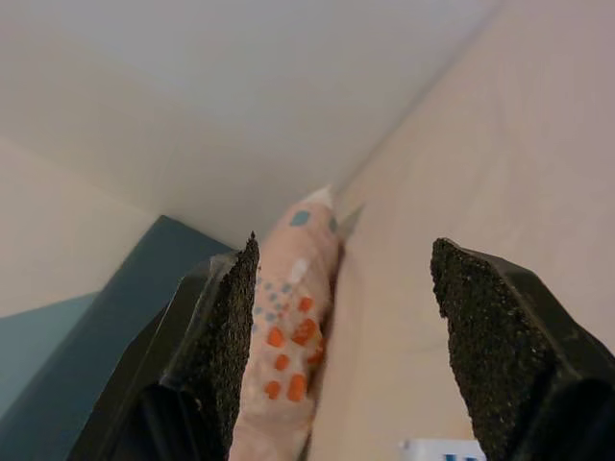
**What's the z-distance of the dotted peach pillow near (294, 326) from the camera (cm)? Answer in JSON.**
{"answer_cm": 60.8}

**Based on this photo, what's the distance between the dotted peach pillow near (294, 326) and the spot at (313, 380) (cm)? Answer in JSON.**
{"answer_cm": 8.6}

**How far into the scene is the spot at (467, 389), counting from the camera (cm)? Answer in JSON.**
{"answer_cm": 8.6}

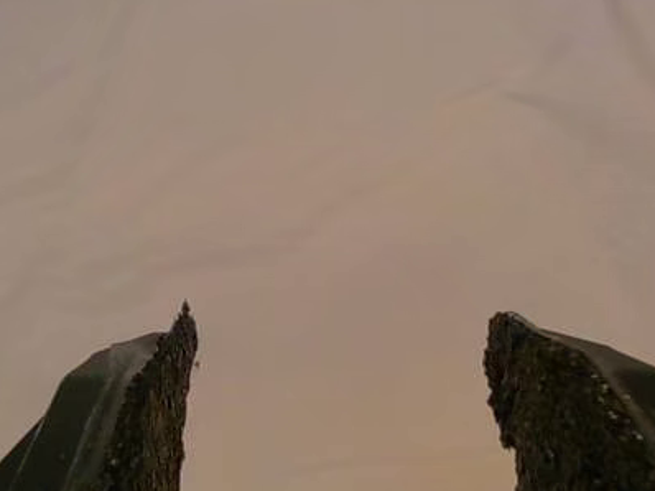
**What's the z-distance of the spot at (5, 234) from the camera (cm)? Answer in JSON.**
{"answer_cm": 34.3}

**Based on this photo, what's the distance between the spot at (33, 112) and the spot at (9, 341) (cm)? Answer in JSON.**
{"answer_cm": 22.2}

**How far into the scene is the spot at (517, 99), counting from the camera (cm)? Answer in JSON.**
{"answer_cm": 35.7}

